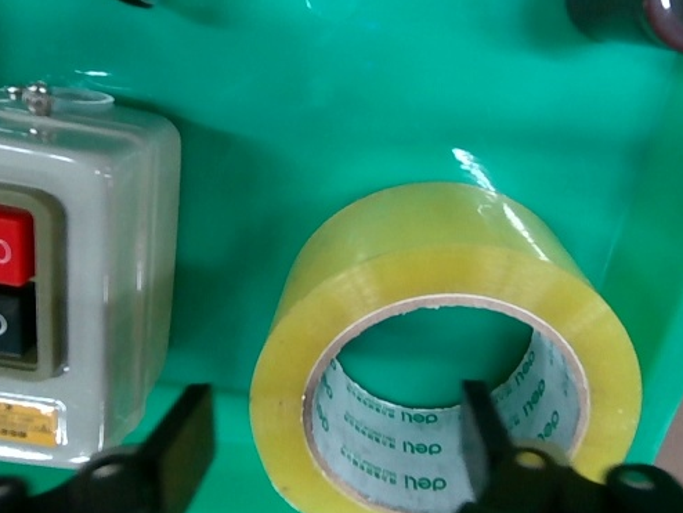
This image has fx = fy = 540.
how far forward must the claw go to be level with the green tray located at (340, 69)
0.007 meters more.
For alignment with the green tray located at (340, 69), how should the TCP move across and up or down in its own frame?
Move 0.001 meters to the right and 0.101 meters up.
